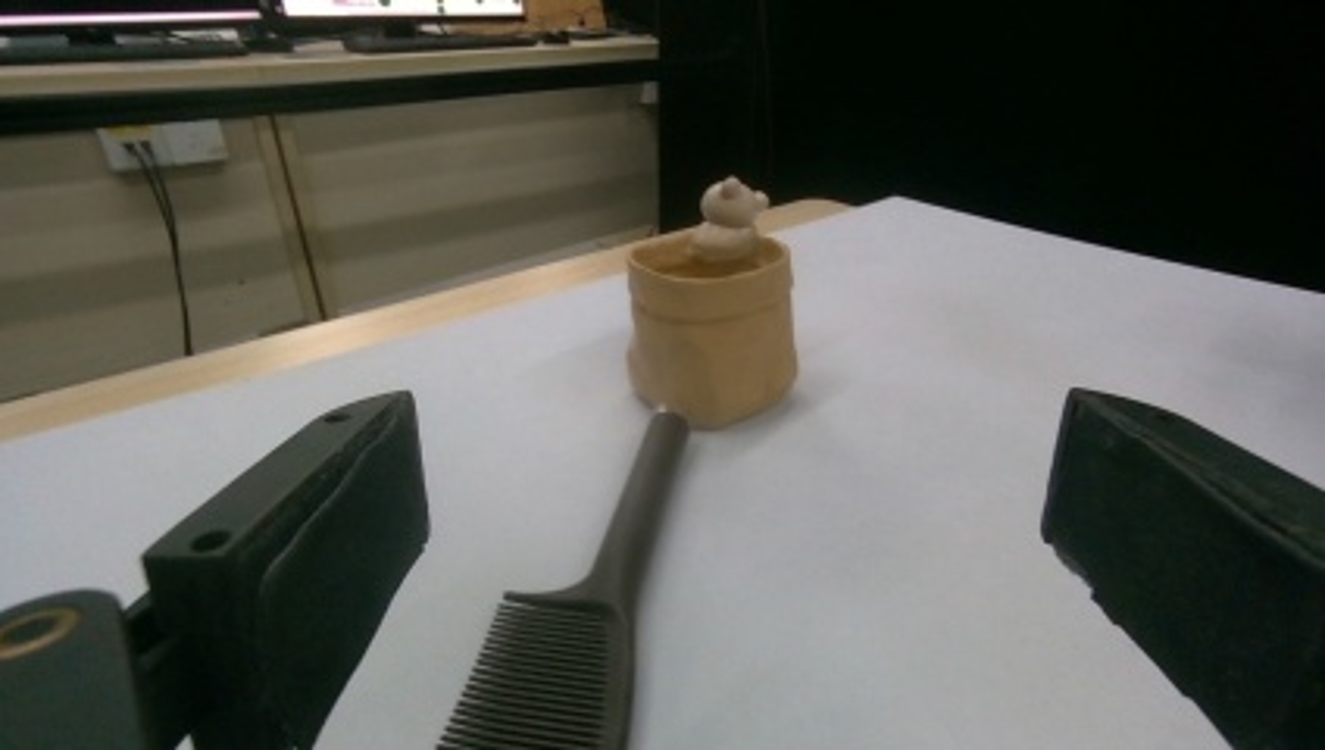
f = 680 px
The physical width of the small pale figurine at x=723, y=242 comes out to 2.6 cm.
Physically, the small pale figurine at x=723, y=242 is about 4.0 cm in length.
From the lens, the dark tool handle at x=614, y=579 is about 22.5 cm away.
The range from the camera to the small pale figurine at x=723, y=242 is 32.8 cm.
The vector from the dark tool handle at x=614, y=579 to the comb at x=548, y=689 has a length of 4.2 cm.
